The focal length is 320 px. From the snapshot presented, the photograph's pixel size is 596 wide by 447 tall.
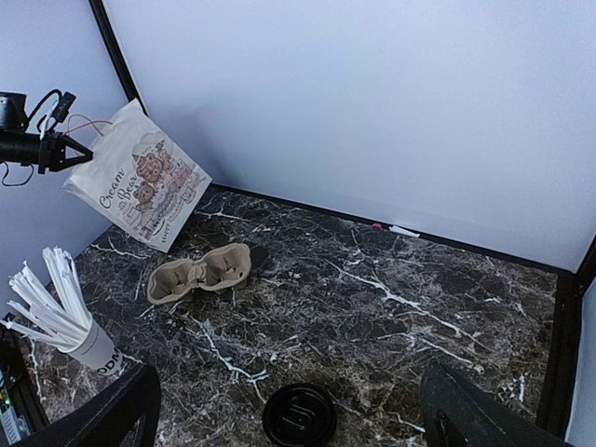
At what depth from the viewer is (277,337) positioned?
483 mm

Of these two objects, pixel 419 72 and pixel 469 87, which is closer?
pixel 469 87

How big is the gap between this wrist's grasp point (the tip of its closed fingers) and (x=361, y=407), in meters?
0.347

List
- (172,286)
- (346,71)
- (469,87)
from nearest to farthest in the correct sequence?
(469,87), (346,71), (172,286)

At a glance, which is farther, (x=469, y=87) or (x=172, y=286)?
(x=172, y=286)

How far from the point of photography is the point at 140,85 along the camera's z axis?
2.801ft

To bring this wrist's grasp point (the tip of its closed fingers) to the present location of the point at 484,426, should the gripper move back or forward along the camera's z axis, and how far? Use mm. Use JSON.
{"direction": "back", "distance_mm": 38}

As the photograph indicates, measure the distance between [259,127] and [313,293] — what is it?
0.385 m

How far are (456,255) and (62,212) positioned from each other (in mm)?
1028

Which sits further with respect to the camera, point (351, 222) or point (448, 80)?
point (351, 222)

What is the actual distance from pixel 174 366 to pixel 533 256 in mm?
668

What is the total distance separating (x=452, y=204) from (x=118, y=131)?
66.3 centimetres

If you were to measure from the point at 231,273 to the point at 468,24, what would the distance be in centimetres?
58.4

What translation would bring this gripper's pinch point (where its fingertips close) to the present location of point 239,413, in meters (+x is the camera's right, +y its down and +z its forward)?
(-0.071, 0.217, 0.302)

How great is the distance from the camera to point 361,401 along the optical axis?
0.374 meters

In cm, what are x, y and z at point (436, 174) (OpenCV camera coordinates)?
(25.5, -8.6, 51.1)

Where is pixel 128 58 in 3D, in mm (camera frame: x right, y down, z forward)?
(-487, -504, 797)

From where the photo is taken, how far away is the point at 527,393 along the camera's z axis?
304mm

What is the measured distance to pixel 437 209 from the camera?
1.815 ft

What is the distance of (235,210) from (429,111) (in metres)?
0.508

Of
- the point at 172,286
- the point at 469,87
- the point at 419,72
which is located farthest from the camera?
the point at 172,286

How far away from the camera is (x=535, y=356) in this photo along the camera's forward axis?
13.27 inches

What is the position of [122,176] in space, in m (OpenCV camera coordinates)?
(-0.341, -0.097, 0.587)

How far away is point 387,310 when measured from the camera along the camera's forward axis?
0.474 meters

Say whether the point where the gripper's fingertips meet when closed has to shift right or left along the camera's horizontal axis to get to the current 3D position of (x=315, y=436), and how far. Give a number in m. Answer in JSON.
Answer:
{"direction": "right", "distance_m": 0.030}

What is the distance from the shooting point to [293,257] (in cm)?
61.4

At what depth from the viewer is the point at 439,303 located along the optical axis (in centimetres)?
45.7
